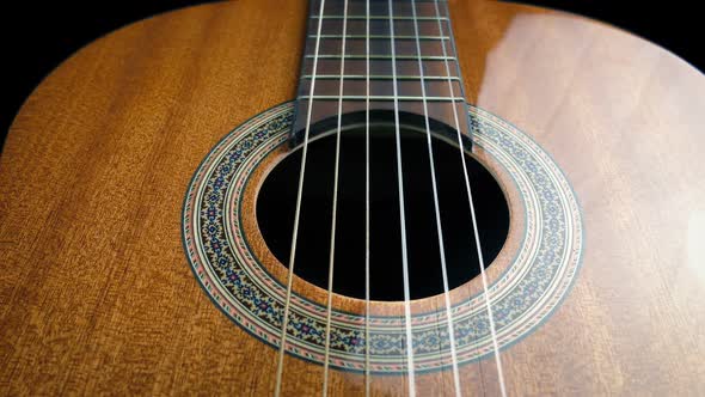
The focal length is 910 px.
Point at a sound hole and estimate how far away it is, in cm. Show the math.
Pixel: (381, 214)
Edges: (257, 207), (508, 221)
Apparent size = sqrt((508 - 257)^2 + (221 - 207)^2) = 251 px
Real size ≈ 9.3 cm
Distance = focal length * real size / apparent size = 910 * 9.3 / 251 = 33.7 cm
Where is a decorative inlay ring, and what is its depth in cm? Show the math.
Pixel: (387, 333)
Edges: (187, 250), (577, 268)
Apparent size = sqrt((577 - 187)^2 + (268 - 250)^2) = 390 px
Real size ≈ 11.9 cm
Distance = focal length * real size / apparent size = 910 * 11.9 / 390 = 27.8 cm
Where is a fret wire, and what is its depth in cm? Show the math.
Pixel: (384, 98)
Edges: (299, 97), (464, 99)
Apparent size = sqrt((464 - 299)^2 + (99 - 97)^2) = 165 px
Real size ≈ 5.9 cm
Distance = focal length * real size / apparent size = 910 * 5.9 / 165 = 32.5 cm
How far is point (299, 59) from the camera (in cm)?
34.5
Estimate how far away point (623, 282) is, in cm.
27.7
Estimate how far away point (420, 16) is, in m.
0.368
